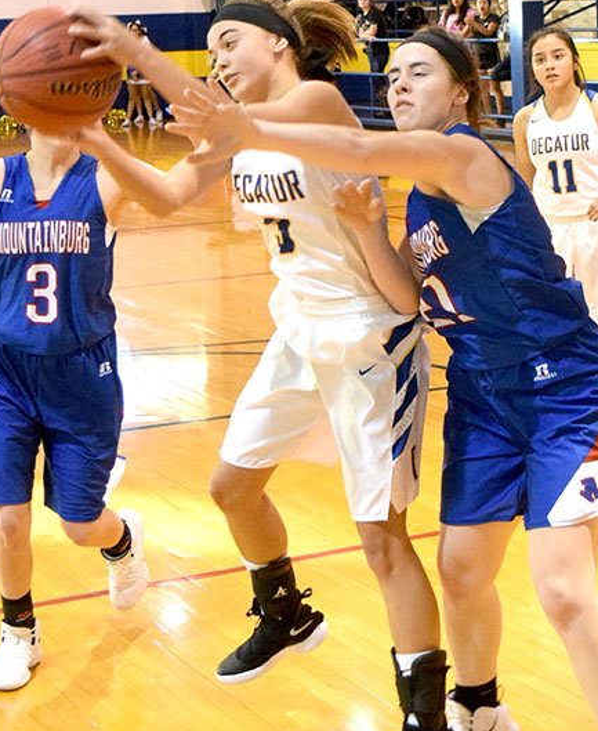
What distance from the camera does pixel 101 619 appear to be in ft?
15.5

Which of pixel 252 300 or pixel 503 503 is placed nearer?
pixel 503 503

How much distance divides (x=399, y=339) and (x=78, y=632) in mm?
1751

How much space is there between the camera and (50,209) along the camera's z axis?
4072 mm

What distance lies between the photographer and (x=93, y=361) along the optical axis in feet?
13.7

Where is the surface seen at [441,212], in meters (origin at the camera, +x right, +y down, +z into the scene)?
(0.30, -0.32, 3.15)

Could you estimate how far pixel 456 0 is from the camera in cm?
1921

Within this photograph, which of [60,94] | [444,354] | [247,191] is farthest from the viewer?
[444,354]

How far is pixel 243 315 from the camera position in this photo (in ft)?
30.2

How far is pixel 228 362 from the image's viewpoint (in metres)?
8.00

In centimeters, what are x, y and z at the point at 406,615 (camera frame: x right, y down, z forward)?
(24, 57, 335)

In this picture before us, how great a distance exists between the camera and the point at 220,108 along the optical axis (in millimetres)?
2595

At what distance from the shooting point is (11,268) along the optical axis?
4.12m

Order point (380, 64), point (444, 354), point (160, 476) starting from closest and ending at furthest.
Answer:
point (160, 476)
point (444, 354)
point (380, 64)

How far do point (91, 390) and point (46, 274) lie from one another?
352 millimetres

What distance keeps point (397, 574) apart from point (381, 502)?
0.17 metres

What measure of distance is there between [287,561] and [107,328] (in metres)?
0.87

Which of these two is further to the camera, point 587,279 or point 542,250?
point 587,279

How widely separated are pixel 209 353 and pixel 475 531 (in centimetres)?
513

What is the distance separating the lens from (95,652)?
14.6 ft

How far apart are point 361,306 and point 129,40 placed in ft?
3.39

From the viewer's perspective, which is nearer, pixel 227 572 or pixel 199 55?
pixel 227 572

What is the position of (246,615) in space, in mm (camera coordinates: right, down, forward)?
(-154, 736, 4343)
